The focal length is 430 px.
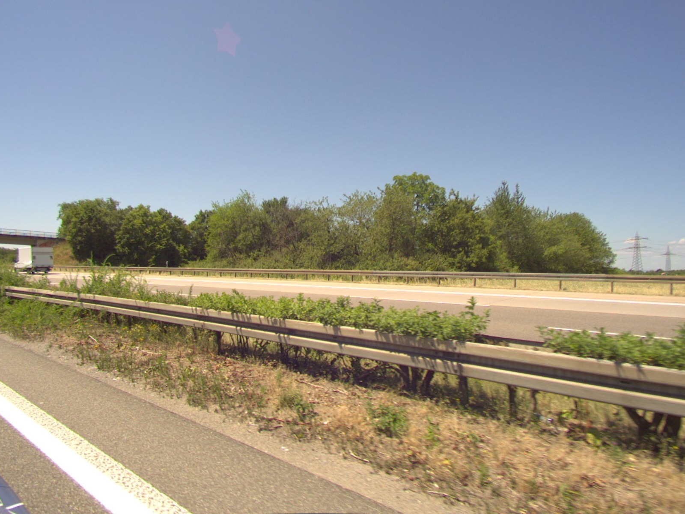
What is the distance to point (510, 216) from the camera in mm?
64759

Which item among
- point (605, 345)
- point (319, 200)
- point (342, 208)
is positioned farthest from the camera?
point (319, 200)

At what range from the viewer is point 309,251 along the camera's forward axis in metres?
39.9

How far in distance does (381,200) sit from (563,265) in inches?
2030

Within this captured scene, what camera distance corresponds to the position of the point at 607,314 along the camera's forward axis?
1166 cm

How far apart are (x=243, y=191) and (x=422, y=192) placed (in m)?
21.6

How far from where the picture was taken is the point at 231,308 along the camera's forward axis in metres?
13.9

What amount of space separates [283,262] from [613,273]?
30.9m

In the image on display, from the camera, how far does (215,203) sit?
57835 mm

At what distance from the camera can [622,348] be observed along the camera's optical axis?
3068 millimetres

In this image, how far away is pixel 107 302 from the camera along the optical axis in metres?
8.49

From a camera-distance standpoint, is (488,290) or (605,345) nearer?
(605,345)

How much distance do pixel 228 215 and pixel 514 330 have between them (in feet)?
156

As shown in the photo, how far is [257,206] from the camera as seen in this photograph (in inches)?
2365

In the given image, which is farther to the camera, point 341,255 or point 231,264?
point 231,264

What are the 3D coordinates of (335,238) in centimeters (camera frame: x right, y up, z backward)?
(-78, 180, -4268)

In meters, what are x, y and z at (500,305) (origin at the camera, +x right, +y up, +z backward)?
(5.07, -1.51, -14.05)

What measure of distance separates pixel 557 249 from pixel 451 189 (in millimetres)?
22501

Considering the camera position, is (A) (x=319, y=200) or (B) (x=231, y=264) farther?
(B) (x=231, y=264)

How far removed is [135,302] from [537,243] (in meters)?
67.1

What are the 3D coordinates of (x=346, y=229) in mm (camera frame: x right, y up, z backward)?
(397, 2497, -39628)

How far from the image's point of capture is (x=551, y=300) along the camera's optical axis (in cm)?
1516

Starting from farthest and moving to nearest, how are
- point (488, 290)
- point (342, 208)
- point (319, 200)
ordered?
1. point (319, 200)
2. point (342, 208)
3. point (488, 290)
